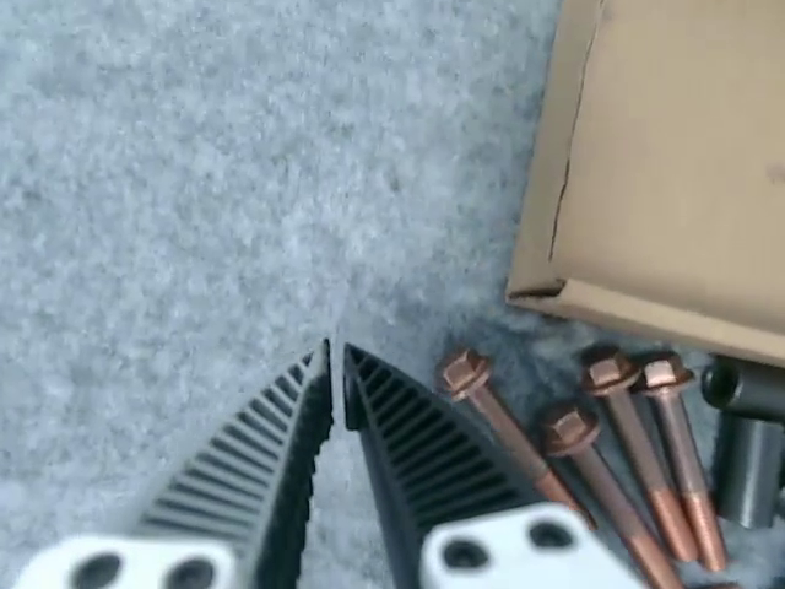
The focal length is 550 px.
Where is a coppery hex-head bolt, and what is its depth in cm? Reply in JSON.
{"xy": [666, 377], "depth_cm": 17.0}
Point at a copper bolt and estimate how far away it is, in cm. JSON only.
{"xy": [608, 379], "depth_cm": 16.7}
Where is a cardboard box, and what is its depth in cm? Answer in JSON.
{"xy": [653, 236], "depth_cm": 18.5}
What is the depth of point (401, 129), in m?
0.177
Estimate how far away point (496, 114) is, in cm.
18.2
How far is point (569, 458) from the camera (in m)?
0.174
